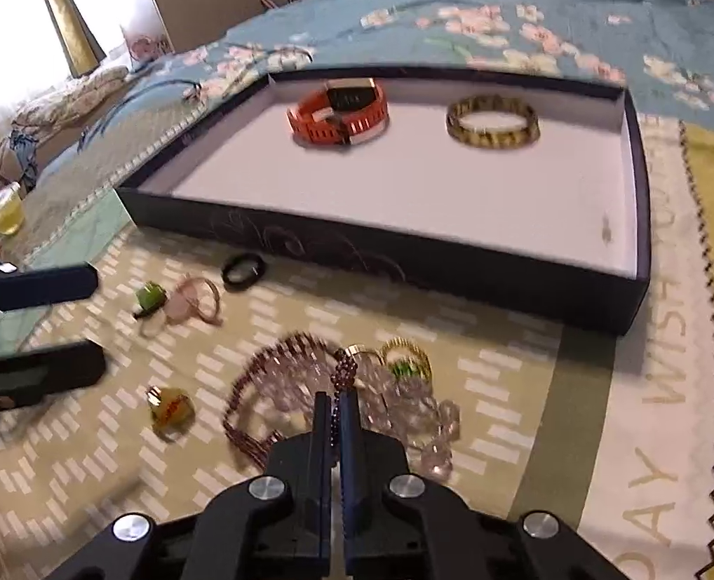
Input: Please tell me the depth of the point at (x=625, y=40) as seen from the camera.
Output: The point at (x=625, y=40) appears at a camera distance of 64.3 cm.
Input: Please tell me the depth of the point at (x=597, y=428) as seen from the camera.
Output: The point at (x=597, y=428) appears at a camera distance of 12.5 cm.
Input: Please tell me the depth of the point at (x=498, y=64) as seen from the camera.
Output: The point at (x=498, y=64) appears at a camera distance of 48.6 cm.
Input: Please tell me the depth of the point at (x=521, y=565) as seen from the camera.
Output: The point at (x=521, y=565) appears at a camera distance of 6.3 cm.
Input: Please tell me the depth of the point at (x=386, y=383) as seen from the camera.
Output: The point at (x=386, y=383) appears at a camera distance of 15.1 cm.
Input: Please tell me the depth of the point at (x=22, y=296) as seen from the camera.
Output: The point at (x=22, y=296) appears at a camera distance of 15.5 cm.
